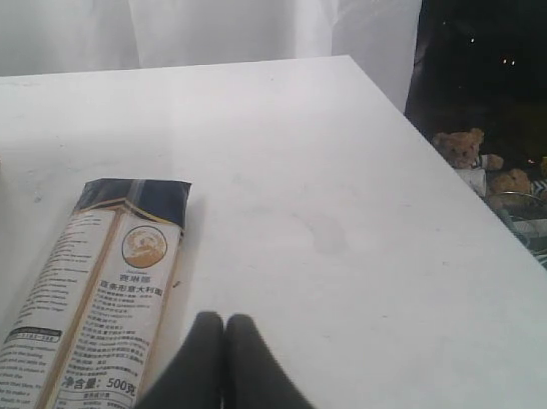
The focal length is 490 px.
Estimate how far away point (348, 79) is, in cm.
62.1
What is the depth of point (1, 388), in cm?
24.9
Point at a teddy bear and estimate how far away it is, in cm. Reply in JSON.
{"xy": [459, 147], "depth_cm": 138.2}
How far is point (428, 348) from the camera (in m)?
0.29
